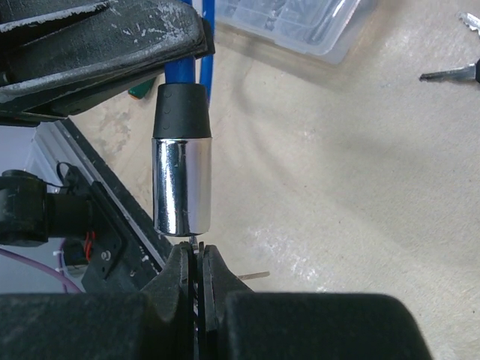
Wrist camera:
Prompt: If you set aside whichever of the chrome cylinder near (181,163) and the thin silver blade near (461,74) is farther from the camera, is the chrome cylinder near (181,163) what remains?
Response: yes

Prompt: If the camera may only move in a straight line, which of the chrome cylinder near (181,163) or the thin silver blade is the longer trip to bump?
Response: the thin silver blade

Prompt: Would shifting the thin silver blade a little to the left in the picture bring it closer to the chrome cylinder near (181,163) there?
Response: yes

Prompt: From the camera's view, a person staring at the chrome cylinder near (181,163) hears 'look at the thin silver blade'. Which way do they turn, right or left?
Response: right

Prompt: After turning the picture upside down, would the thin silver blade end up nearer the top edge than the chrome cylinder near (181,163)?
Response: no

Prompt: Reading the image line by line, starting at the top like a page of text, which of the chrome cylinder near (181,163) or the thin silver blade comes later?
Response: the chrome cylinder

